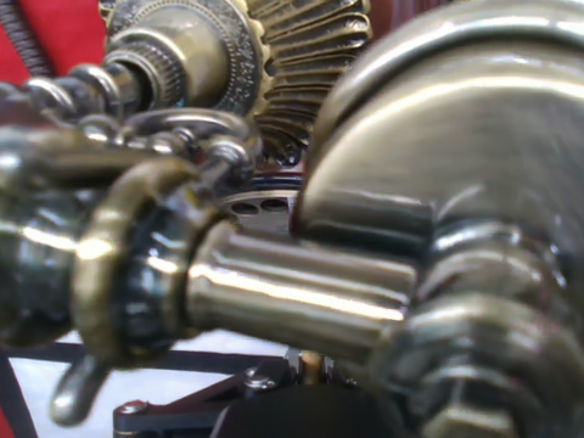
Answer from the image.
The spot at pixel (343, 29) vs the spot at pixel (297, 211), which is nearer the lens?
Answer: The spot at pixel (297, 211)
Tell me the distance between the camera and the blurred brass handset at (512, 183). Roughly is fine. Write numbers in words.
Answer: Two inches
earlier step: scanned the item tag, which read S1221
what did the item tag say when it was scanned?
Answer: the item tag read S1221.
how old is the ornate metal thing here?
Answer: can't tell from a photo
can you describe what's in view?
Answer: it's a close-up of shiny, antique-looking brass parts, with a smooth rounded cup on the right and a fluted, flared piece behind. there's some red and a white area with black lines in the background, and dark mechanical parts at the bottom edge. the nearest parts look a bit blurry.
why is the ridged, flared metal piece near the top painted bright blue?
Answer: it isn't blue, the flared piece is a brassy gold colour.
